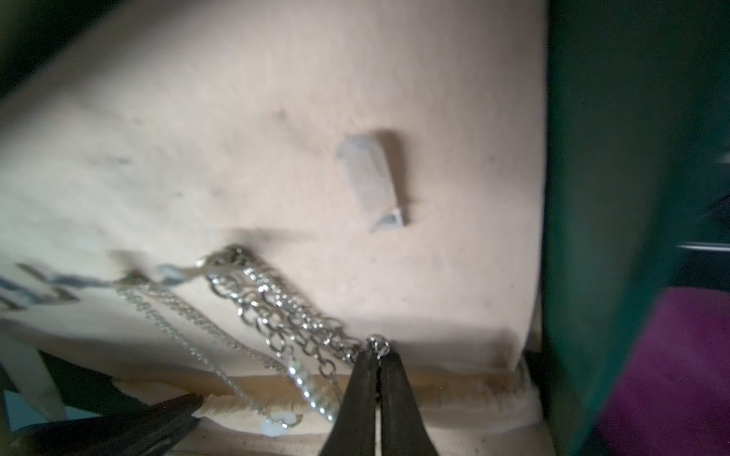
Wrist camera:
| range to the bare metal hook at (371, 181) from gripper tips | 73 millimetres |
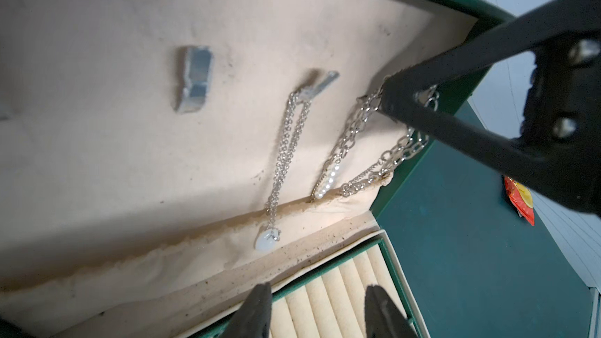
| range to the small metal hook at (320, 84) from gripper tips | 82 millimetres |
